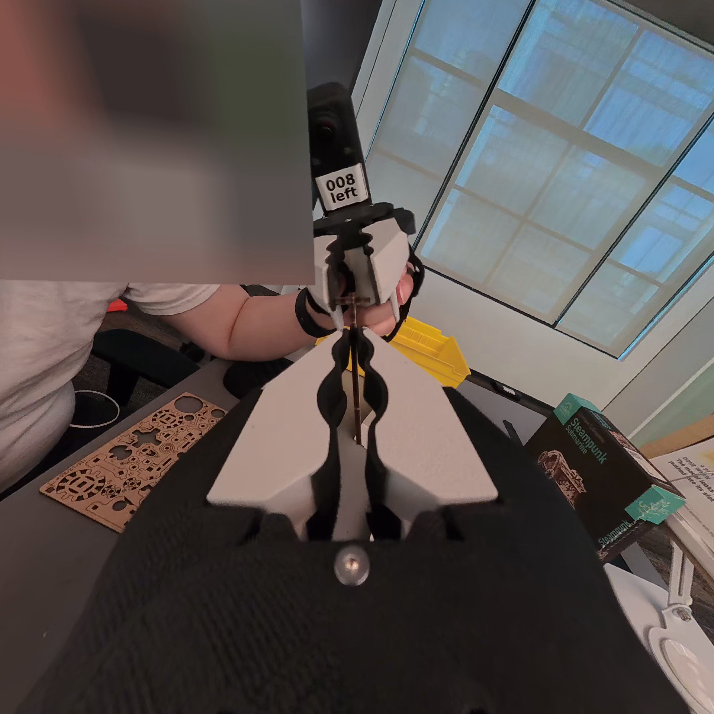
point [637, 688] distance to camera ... 4 centimetres
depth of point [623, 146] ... 233 centimetres
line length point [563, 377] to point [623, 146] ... 198 centimetres
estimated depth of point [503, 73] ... 227 centimetres
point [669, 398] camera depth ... 258 centimetres
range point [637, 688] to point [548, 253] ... 329 centimetres
